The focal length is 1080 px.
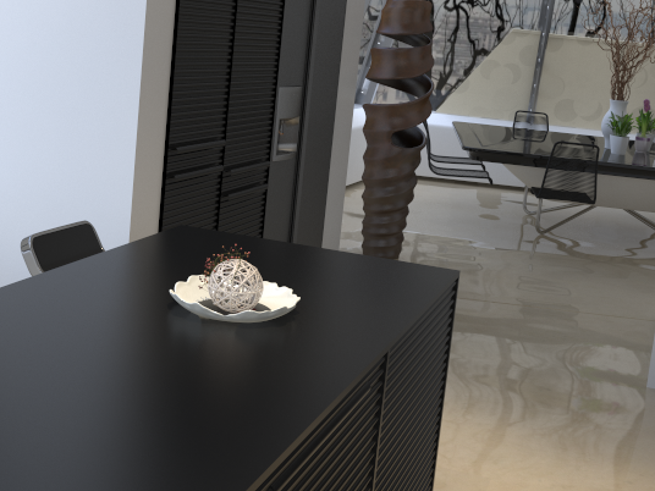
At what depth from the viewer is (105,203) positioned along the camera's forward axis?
4.44m

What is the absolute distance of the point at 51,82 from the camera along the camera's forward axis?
443 cm

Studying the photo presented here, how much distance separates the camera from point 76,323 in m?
2.57

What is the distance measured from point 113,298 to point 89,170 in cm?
174

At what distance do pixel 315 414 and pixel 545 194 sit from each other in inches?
262

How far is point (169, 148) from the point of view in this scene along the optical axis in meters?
4.64

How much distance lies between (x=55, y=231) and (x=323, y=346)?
1355 millimetres

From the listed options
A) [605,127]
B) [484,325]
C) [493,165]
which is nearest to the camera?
[484,325]

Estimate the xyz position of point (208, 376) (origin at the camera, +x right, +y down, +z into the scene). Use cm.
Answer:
(-25, 28, 230)

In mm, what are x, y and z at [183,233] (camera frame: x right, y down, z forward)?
(-490, -40, 3699)

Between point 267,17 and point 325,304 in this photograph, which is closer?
point 325,304

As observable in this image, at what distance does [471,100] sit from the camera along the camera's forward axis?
478 inches

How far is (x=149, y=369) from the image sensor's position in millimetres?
2305

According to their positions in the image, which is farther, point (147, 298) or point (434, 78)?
point (434, 78)

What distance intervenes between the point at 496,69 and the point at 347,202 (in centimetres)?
302

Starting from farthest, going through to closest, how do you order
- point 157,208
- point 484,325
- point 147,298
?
point 484,325 → point 157,208 → point 147,298

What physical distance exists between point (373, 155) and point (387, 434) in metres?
4.81

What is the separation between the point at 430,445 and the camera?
3.56m

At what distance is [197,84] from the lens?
478 cm

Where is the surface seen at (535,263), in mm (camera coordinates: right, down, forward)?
(1556, 130, 8109)

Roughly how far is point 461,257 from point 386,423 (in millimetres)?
5308

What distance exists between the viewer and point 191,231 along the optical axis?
3.75 m

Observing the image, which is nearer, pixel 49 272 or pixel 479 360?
pixel 49 272
